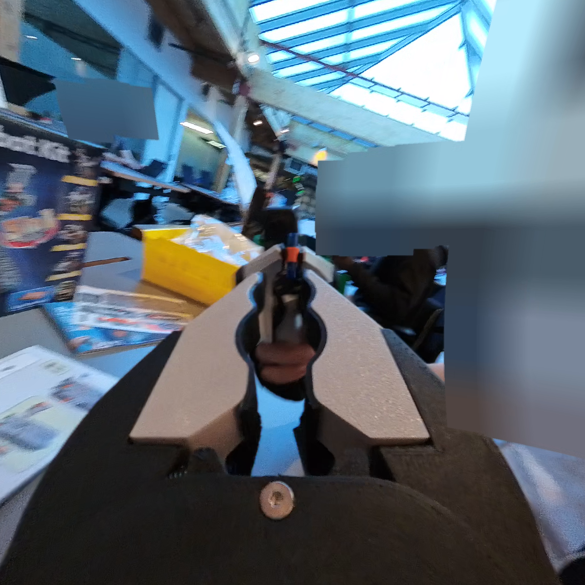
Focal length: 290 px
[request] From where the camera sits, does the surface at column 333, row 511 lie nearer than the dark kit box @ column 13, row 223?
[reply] yes
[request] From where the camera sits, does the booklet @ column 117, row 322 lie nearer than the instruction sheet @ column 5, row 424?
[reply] no
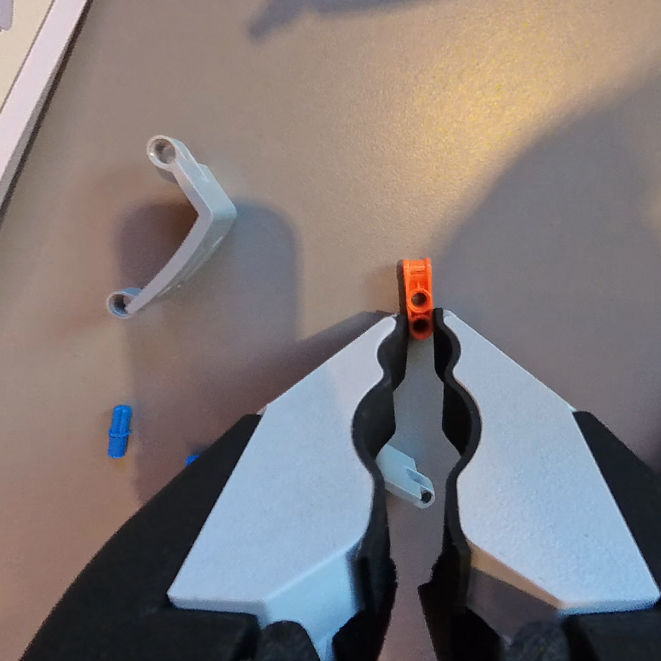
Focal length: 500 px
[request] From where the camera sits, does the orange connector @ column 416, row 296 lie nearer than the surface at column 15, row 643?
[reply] yes
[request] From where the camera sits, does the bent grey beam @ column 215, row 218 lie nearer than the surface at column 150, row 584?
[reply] no
